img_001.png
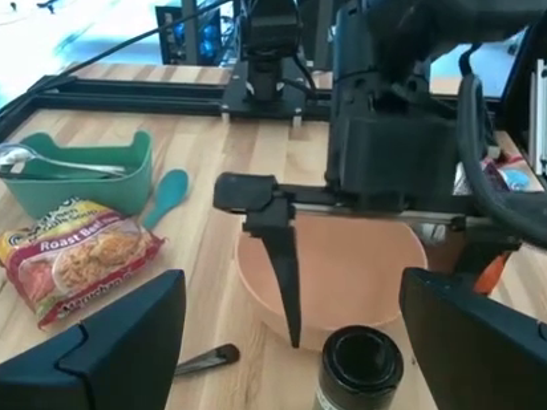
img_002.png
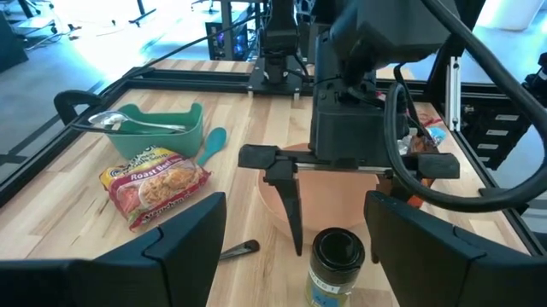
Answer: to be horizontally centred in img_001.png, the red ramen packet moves right.
